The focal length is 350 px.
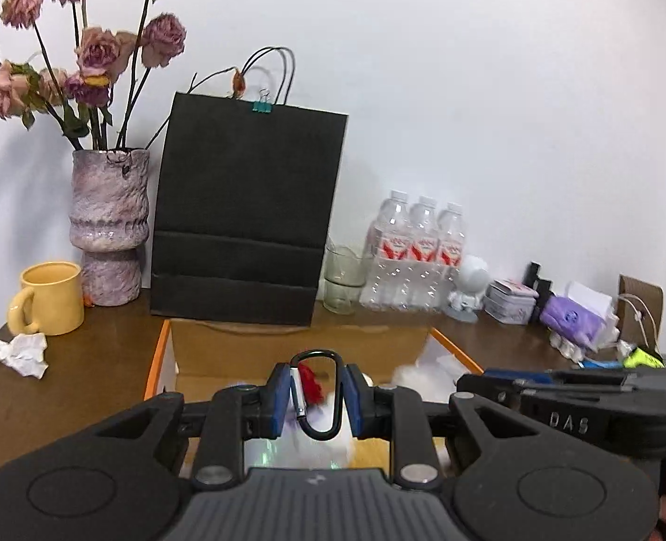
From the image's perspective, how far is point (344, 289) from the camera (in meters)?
0.62

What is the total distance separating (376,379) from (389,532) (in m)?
0.41

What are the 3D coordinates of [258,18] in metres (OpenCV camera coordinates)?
(-0.122, -0.438, 0.481)

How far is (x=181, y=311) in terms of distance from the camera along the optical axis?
1.616 ft

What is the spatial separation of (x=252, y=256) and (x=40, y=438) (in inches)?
14.71

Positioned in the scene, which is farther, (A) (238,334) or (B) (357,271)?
(B) (357,271)

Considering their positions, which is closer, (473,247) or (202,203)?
(202,203)

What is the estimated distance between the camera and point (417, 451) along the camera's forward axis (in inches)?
2.60

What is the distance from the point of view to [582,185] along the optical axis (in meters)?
0.78

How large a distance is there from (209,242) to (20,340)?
302 millimetres

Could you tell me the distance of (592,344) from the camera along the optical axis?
559 millimetres

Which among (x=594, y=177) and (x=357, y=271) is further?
(x=594, y=177)

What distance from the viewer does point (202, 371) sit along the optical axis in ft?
1.20

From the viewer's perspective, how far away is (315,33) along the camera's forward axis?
0.52m

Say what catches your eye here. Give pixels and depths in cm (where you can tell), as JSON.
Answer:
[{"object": "black carabiner", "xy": [316, 394]}, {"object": "yellow mug", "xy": [50, 297], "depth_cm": 34.1}, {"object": "black paper bag", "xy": [244, 216], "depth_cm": 48.4}]

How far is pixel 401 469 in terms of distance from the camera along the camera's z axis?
6.0 centimetres

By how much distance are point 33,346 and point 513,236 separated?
938 mm

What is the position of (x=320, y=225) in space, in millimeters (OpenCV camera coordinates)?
(-19, -66, 510)
